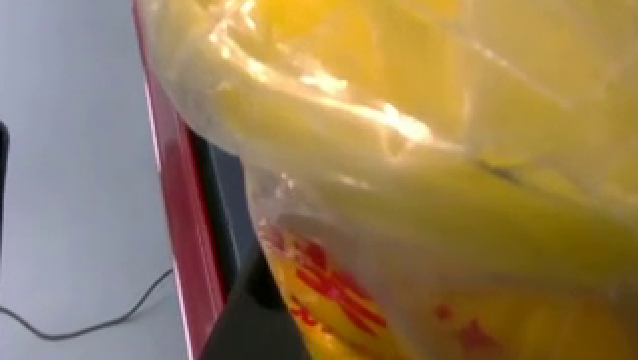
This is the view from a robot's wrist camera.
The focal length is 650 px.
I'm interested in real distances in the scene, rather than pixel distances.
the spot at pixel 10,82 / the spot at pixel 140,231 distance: 0.65 m.
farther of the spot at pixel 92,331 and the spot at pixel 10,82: The spot at pixel 10,82.
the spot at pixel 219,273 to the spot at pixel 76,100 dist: 1.52 m.
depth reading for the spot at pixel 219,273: 0.33 m.
